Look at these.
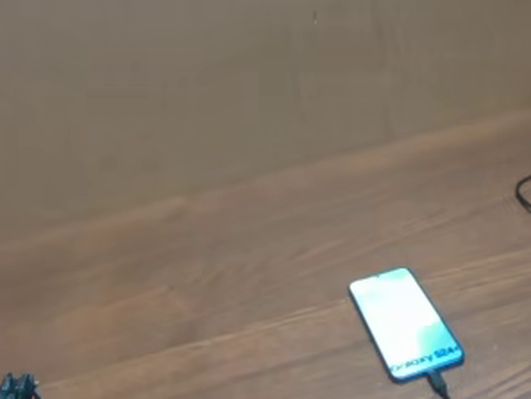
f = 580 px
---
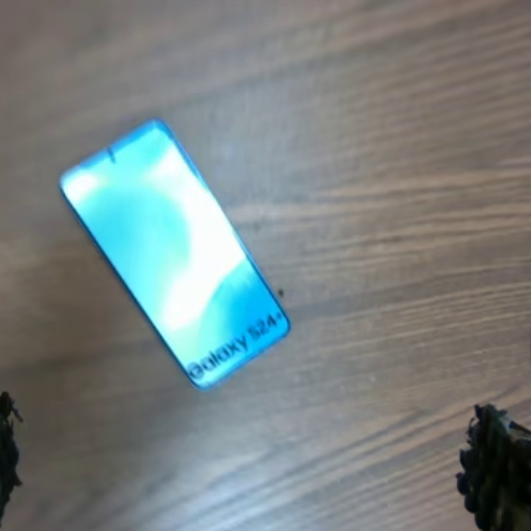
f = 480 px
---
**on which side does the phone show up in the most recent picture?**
left

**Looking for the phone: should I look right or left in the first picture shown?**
right

